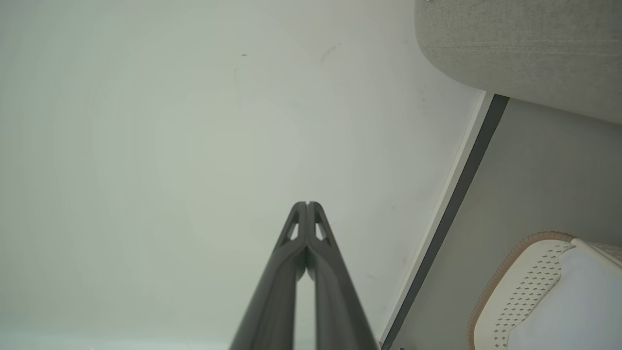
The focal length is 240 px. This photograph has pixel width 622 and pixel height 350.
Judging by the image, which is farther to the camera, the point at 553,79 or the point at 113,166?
the point at 113,166

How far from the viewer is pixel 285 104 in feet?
1.671

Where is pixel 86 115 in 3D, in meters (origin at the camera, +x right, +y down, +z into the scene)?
(-0.476, -0.165, 0.486)

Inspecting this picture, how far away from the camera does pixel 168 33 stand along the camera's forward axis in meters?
0.431

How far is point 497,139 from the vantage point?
1.818ft

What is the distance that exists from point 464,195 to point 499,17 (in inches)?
21.99

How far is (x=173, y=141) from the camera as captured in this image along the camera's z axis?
53.2 cm

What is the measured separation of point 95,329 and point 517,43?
134.4cm

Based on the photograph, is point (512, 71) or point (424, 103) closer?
point (512, 71)

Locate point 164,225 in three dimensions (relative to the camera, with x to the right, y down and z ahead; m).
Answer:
(-0.393, 0.089, 0.639)

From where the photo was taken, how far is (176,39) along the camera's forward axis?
43.7 cm

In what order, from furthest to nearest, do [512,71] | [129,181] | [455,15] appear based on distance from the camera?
[129,181], [455,15], [512,71]

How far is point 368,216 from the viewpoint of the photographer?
2.204ft

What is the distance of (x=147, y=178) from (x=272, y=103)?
1.174ft

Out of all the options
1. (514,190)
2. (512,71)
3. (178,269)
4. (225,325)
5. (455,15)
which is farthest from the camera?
(225,325)

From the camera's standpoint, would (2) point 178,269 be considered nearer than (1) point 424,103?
No

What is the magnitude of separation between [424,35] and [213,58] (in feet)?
1.235

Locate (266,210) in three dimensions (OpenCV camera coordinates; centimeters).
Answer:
(-11.7, 4.7, 64.1)

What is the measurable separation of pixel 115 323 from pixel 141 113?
808mm

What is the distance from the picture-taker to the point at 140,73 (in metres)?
0.459

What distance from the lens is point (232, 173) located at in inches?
22.86

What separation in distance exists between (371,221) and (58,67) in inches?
31.22

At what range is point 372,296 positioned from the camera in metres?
0.854
